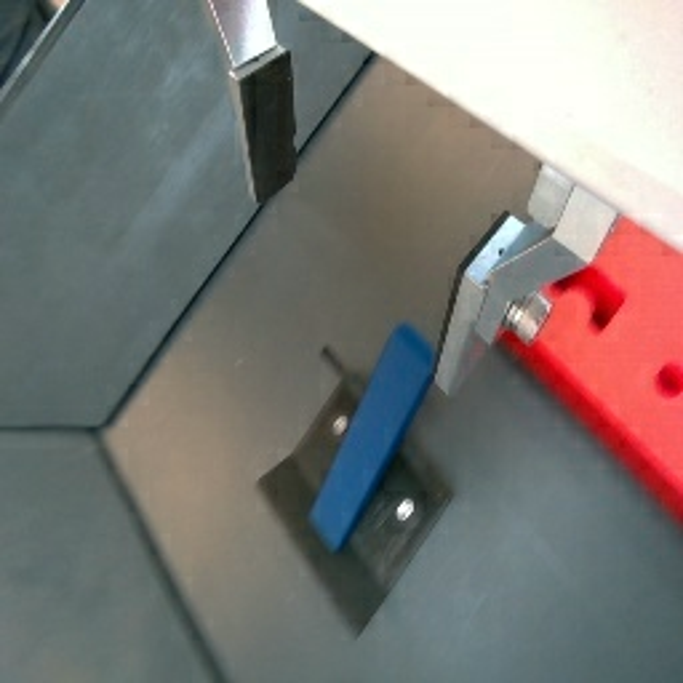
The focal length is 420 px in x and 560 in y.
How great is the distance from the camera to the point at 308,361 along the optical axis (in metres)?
0.395

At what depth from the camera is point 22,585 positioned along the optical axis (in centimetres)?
35.0

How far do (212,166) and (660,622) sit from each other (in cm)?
46.4

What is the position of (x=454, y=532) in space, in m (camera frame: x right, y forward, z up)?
(0.097, 0.331, -0.114)

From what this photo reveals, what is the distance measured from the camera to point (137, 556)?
39.1 cm

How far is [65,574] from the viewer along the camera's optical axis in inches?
14.31

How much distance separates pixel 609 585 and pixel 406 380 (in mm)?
192

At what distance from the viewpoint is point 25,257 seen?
0.391 m

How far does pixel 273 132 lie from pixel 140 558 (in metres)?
0.356

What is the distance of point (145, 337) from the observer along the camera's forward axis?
1.425 ft

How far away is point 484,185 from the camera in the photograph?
1.247 feet

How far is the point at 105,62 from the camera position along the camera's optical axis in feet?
1.238

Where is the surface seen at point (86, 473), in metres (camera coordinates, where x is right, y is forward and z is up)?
(-0.252, 0.420, -0.101)

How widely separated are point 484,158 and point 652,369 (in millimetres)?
195

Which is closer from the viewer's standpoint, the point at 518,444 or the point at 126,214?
the point at 518,444

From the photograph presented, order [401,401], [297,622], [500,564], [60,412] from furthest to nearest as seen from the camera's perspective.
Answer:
1. [60,412]
2. [297,622]
3. [500,564]
4. [401,401]

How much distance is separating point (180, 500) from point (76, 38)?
0.331 metres

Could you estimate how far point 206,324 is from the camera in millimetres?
435

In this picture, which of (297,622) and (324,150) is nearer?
(297,622)

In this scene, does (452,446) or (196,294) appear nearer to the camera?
(452,446)

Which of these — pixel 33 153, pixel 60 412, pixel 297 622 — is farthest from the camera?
pixel 60 412

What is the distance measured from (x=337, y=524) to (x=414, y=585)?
0.245ft

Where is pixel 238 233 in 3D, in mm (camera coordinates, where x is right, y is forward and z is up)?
(-100, 439, 85)
